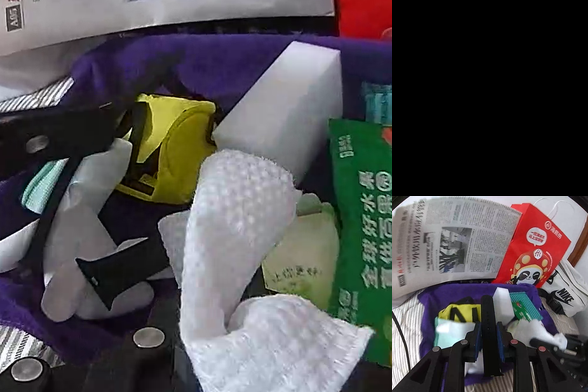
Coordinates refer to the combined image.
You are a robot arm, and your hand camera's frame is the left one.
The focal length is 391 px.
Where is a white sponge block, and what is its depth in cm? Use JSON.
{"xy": [280, 110], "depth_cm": 17.8}
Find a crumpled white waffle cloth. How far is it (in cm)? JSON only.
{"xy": [235, 237], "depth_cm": 10.2}
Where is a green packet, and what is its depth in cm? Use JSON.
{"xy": [388, 237], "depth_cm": 15.5}
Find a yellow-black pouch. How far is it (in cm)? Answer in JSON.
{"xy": [172, 142], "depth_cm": 20.6}
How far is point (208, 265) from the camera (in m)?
0.092
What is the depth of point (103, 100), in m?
0.286
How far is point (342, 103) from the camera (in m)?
0.210
